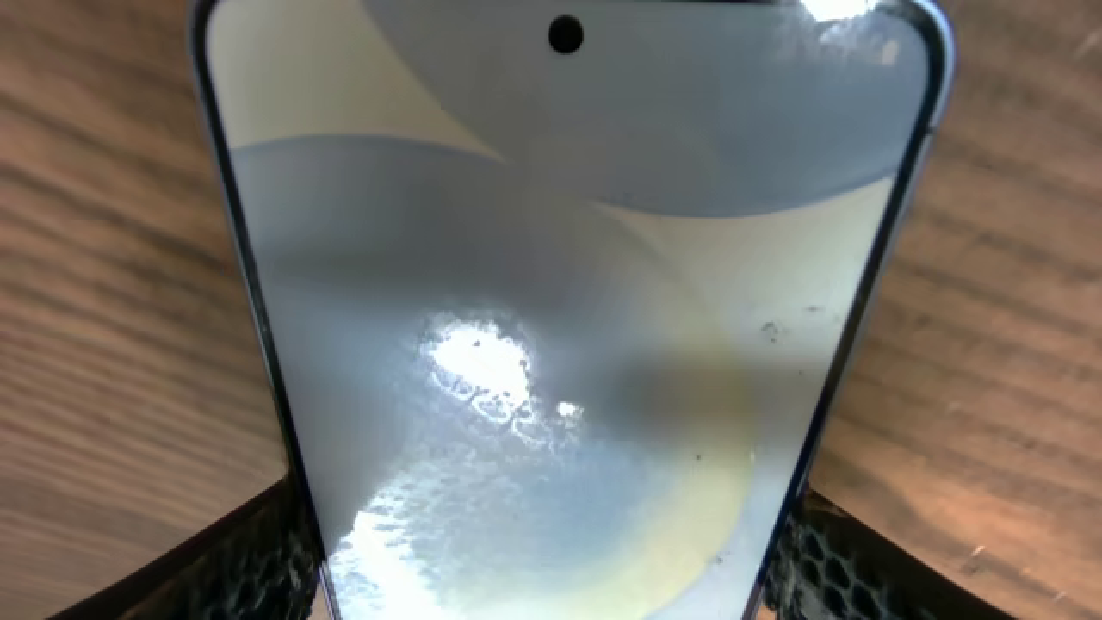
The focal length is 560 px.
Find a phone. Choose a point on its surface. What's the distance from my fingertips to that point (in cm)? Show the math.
Where the fingertips would meet: pixel (547, 508), depth ≈ 9.5 cm
Phone: pixel (569, 192), depth ≈ 6.1 cm
Forward = object depth - fingertip depth = 6.1 - 9.5 = -3.4 cm
Right of the fingertips ≈ 0.3 cm
Down from the fingertips ≈ -4.7 cm
Straight-line distance = √(forward² + right² + down²) = √((-3.4)² + 0.3² + (-4.7)²) = 5.8 cm
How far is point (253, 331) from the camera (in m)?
0.08
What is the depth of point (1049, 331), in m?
0.08
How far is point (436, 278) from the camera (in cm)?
6.6
